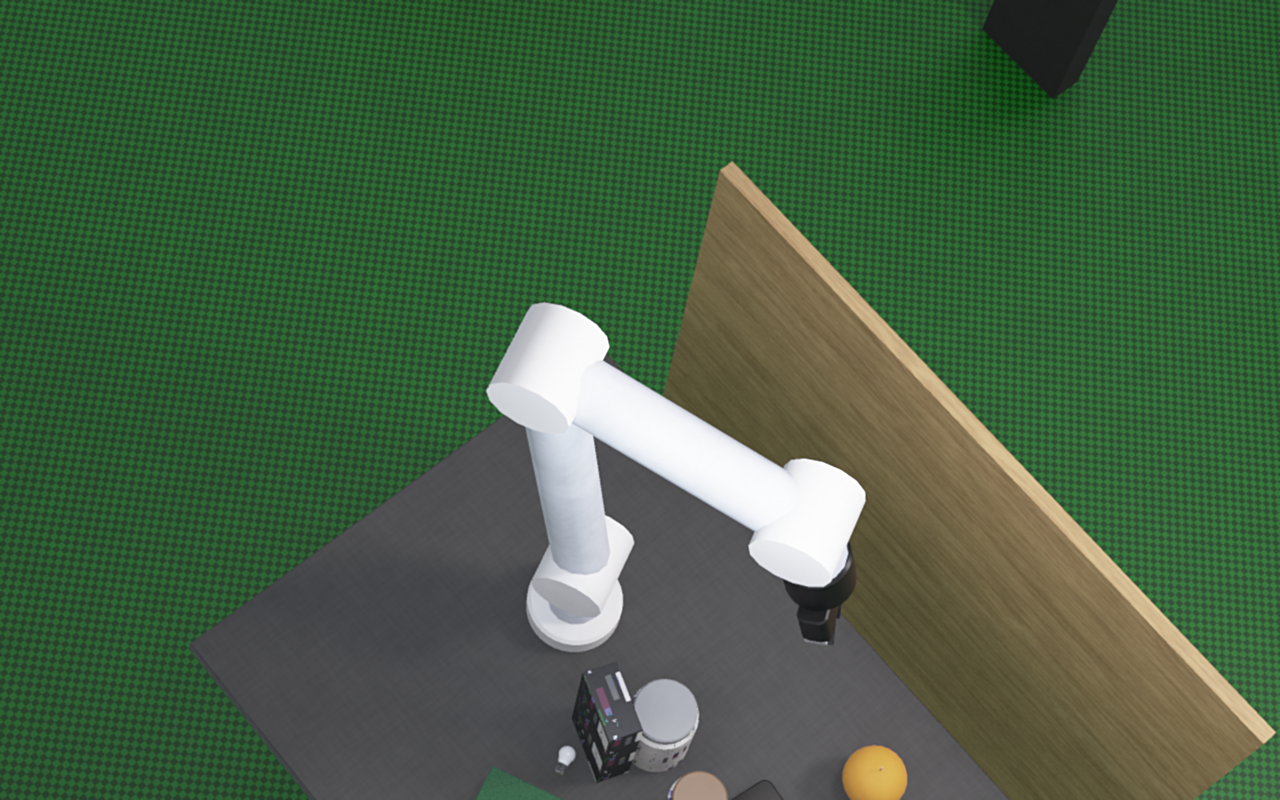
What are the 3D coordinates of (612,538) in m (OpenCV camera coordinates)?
(-0.031, 0.156, 2.582)

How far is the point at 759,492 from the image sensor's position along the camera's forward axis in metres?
2.205

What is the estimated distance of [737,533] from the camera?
2808 mm

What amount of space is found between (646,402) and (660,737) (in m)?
0.531

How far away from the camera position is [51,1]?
399.9cm

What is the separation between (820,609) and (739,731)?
1.370 ft

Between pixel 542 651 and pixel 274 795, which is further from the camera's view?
pixel 274 795

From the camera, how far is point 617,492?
2.815 metres

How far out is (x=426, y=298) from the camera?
150.86 inches

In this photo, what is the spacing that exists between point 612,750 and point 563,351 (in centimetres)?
58.0

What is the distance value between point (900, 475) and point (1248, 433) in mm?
1255

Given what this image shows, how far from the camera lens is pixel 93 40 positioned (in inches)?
156.50

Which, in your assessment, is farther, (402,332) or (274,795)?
(402,332)

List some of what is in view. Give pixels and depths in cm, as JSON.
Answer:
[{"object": "bulb", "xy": [564, 759], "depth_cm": 265.4}]

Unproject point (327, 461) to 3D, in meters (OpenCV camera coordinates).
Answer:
(-0.504, 0.099, 3.695)

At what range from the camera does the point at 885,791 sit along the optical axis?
8.620 feet

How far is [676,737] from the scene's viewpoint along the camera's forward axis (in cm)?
256.7

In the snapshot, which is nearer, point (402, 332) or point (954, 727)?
point (954, 727)
